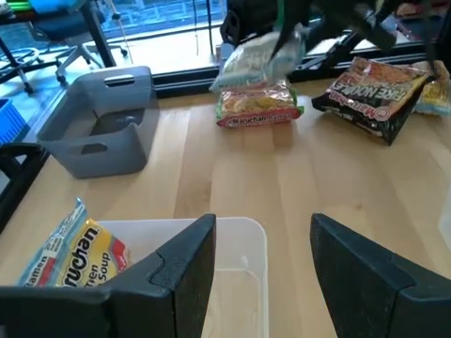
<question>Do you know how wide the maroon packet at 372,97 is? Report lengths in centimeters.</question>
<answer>12.0 cm.</answer>
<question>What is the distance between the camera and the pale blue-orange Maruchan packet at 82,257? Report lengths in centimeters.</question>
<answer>25.8 cm.</answer>
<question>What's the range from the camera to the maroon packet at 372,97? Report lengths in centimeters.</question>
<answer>45.2 cm.</answer>
